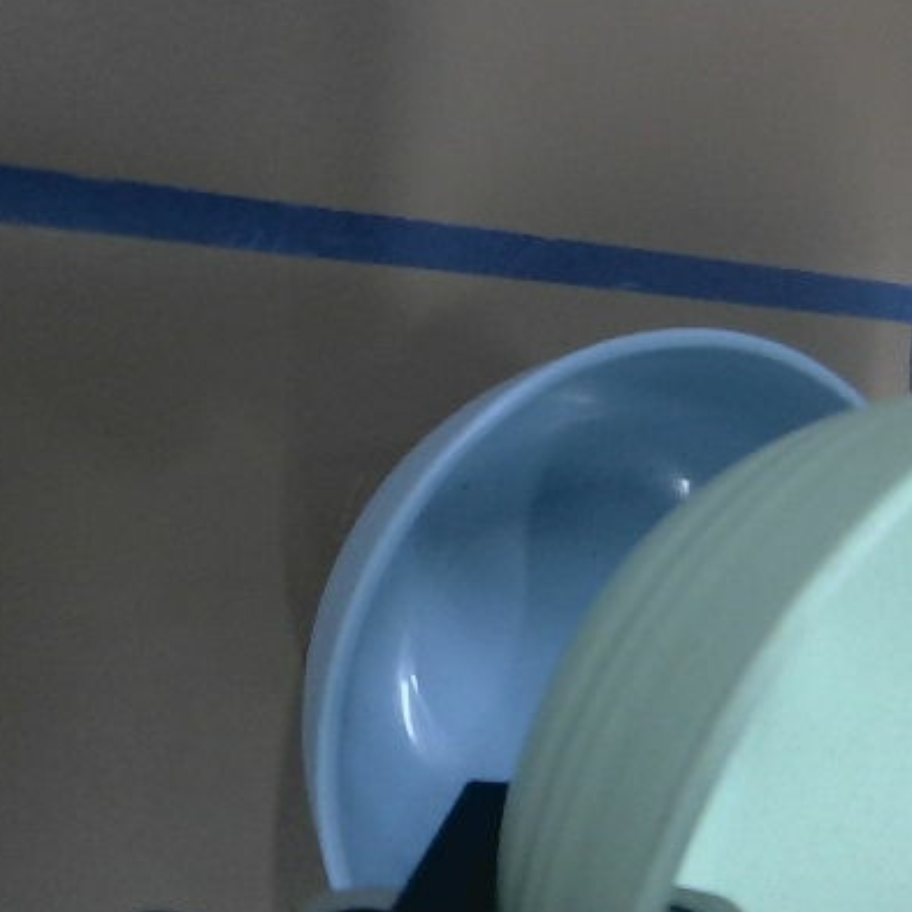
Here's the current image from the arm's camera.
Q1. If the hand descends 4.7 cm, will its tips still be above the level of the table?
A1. yes

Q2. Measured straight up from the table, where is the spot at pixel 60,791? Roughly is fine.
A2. It's 0 cm up.

